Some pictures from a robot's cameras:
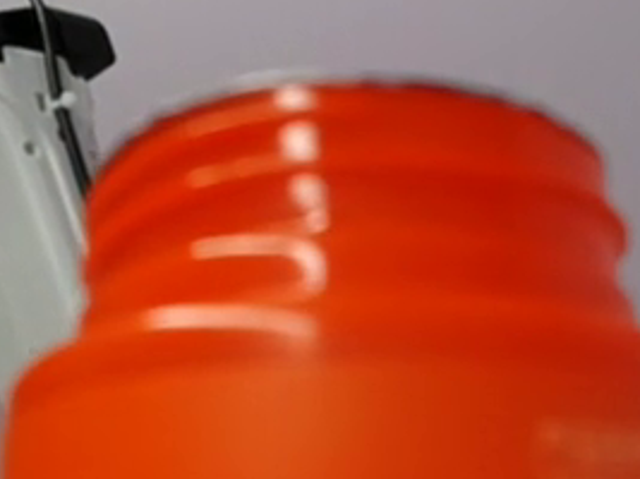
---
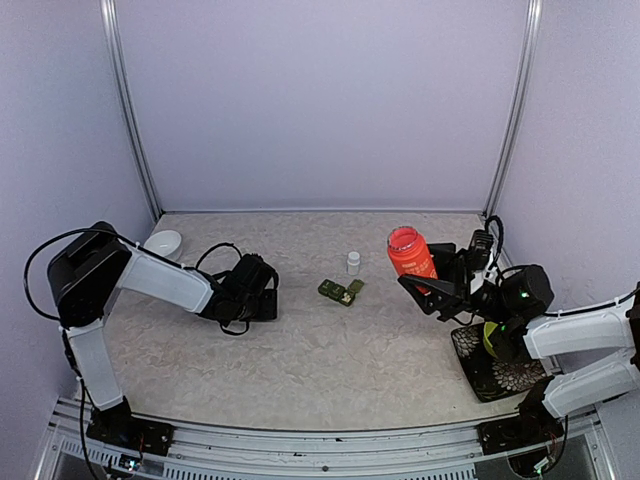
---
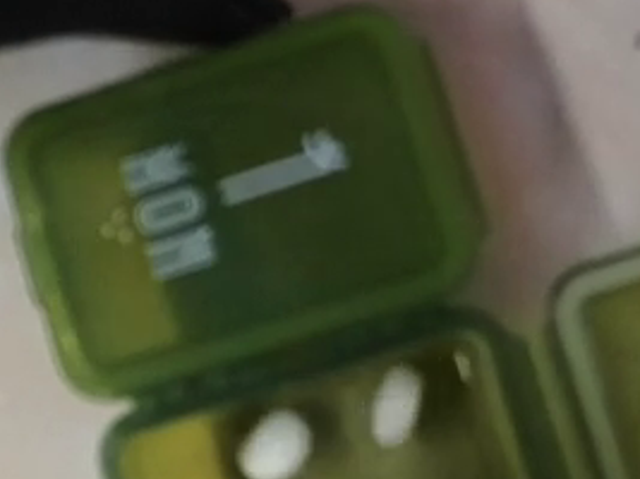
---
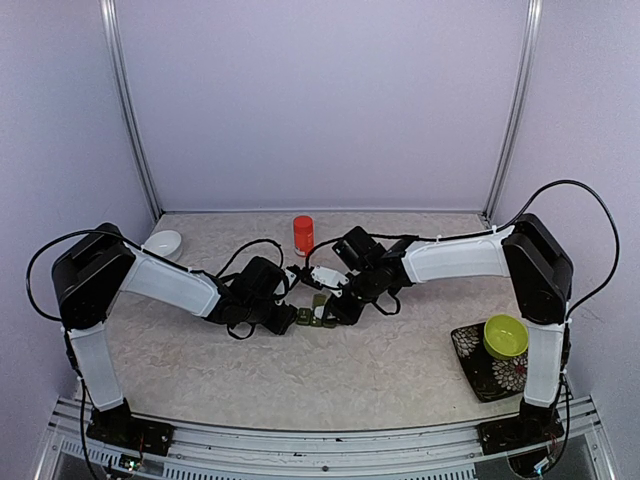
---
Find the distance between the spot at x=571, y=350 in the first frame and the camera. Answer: Around 6.8 cm
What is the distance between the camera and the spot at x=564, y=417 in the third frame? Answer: Around 11.2 cm
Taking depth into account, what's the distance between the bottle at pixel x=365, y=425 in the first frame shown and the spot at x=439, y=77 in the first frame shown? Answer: Around 79.9 cm
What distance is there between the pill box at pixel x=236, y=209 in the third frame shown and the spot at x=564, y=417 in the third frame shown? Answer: Around 3.6 cm
